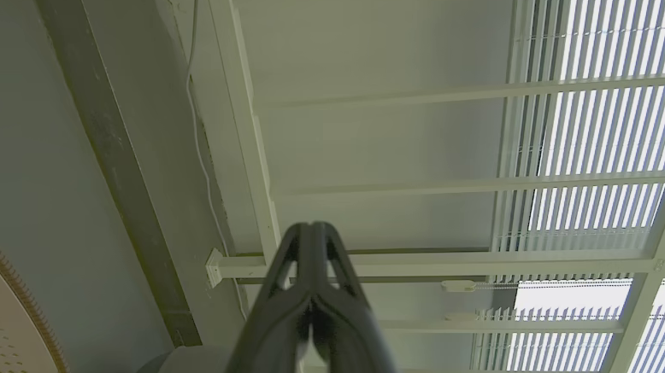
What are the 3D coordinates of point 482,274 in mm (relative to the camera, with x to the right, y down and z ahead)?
(319, 189, 917)

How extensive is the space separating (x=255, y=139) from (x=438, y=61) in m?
0.435

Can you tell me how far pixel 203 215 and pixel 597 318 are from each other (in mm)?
963

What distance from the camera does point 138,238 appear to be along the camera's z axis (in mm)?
750

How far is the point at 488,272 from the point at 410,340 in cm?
32.2

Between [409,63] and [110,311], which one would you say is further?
[409,63]

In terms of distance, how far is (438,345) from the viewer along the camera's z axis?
3.610 ft

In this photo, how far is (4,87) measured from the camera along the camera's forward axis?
49.6 cm

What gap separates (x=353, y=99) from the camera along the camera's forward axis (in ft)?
2.476

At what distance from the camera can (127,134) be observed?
0.654 m

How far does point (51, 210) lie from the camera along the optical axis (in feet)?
1.841

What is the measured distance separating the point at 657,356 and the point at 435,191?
86.4 cm

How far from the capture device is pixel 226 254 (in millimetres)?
1039

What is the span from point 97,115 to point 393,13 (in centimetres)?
60.5

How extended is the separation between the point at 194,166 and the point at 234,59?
290mm

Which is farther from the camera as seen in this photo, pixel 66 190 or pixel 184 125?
pixel 184 125

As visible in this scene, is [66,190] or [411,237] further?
[411,237]

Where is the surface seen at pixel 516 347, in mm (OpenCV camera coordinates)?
(459, 404, 1058)

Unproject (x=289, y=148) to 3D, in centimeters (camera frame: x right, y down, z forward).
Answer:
(-10.9, -9.3, 103.5)

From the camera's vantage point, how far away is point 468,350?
3.589 ft

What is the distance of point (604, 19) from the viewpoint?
0.772m
